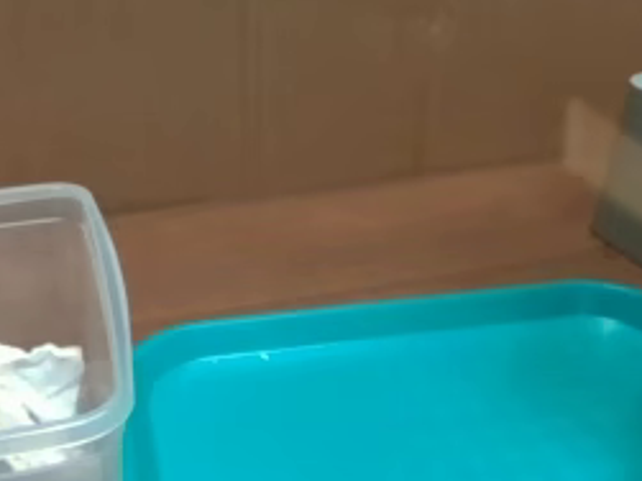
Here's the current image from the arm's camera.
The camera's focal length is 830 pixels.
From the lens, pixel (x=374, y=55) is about 0.628 m away.
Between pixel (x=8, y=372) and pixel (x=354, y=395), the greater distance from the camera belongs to pixel (x=354, y=395).
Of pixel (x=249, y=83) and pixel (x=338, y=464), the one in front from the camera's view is pixel (x=338, y=464).
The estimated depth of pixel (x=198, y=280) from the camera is 0.520 m.
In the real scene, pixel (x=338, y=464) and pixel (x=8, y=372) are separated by 0.148 m, point to point.
